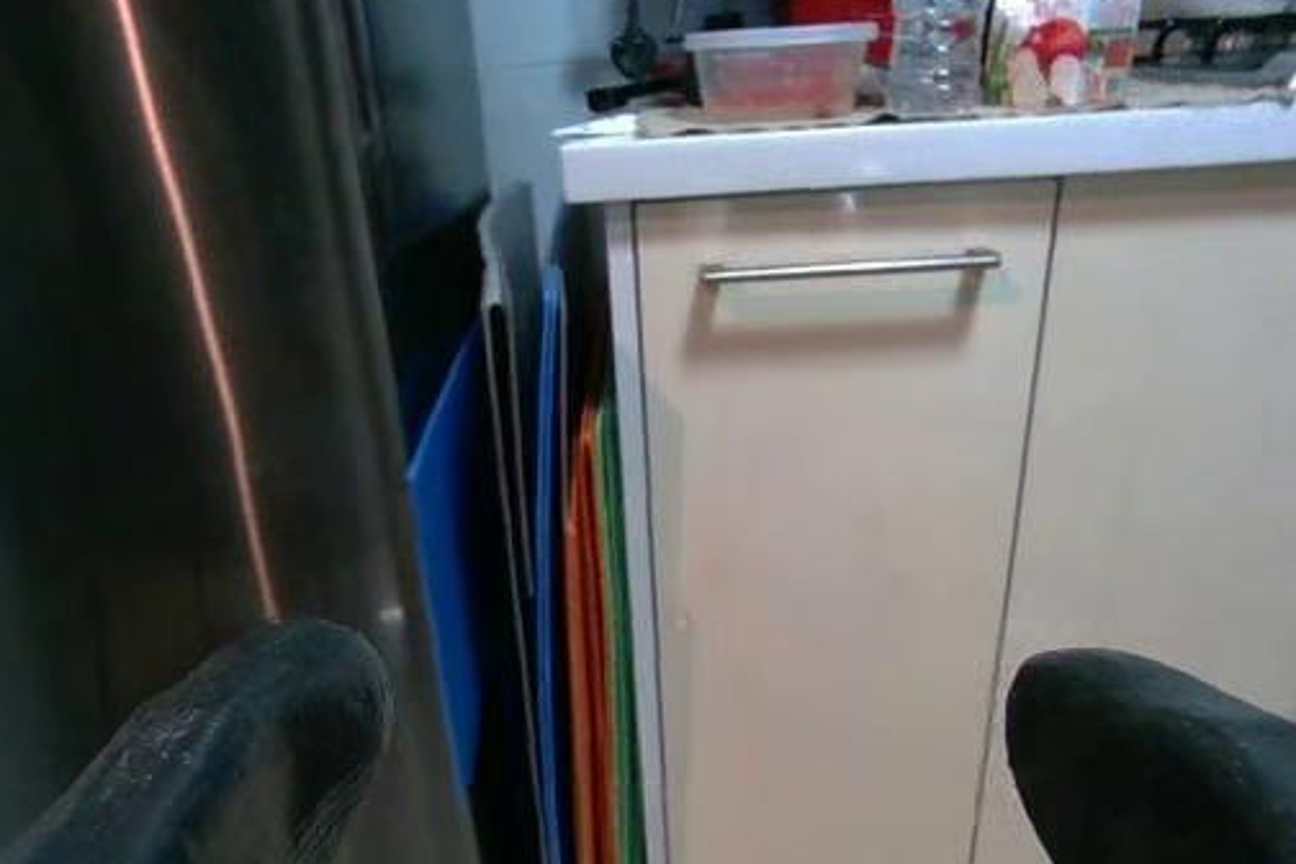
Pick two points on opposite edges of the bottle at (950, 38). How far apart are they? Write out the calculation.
True size: about 5.7 cm
Edge pixels: (894, 33), (982, 41)
Apparent size = sqrt((982 - 894)^2 + (41 - 33)^2) = 88 px
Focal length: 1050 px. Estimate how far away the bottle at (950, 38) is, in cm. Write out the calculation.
Distance from the camera = focal length * true size / apparent size = 1050 * 5.7 / 88 = 68.0 cm
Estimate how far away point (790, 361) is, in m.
0.739
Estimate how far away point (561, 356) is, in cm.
67.9
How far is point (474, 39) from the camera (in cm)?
104.1
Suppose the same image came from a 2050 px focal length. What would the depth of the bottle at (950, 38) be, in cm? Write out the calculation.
Distance from the camera = focal length * true size / apparent size = 2050 * 5.7 / 88 = 132.8 cm
